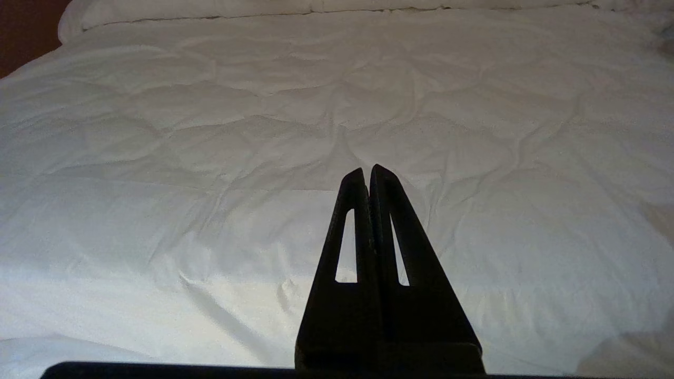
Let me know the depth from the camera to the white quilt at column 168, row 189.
49.5 cm.
